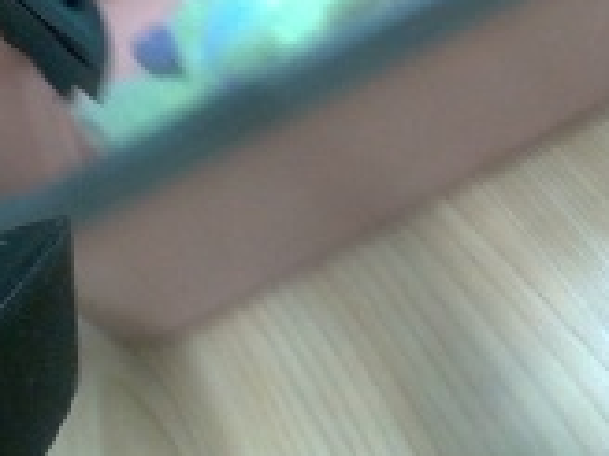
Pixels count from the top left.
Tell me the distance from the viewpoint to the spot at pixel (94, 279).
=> 0.213 meters.
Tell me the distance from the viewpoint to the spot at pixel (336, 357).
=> 0.236 meters.
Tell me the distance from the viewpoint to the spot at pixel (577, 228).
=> 0.238 meters.
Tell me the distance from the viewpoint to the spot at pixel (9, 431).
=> 0.073 meters.
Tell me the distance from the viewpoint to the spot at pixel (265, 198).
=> 0.214 meters.
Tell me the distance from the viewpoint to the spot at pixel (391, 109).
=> 0.208 meters.
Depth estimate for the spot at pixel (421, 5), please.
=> 0.183 meters.
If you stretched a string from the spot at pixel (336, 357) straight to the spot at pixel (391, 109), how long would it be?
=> 0.075 meters
